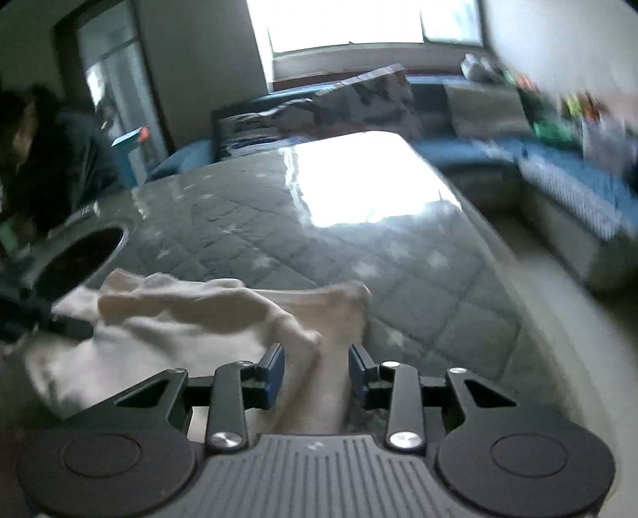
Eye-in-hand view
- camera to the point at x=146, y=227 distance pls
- 45 cm.
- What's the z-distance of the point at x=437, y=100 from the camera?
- 175 cm.
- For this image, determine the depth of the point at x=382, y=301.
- 23 cm.
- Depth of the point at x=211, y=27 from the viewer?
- 153 cm.
